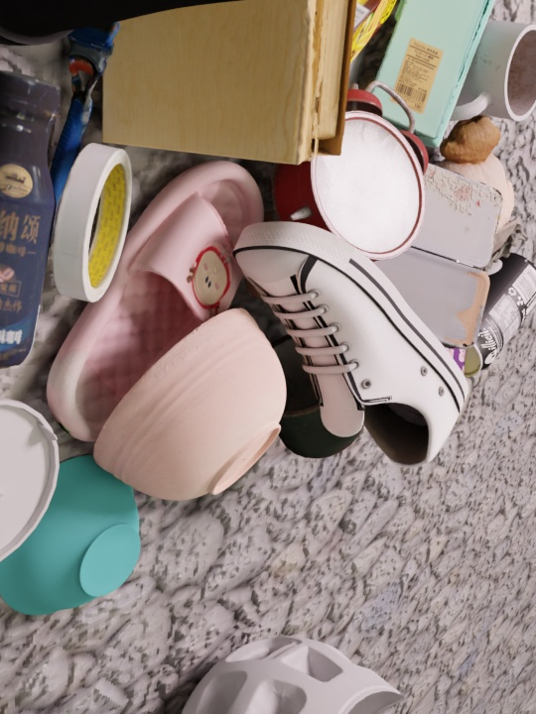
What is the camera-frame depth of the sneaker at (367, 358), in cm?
67.3
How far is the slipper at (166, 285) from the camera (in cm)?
63.0
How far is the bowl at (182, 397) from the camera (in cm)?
63.6
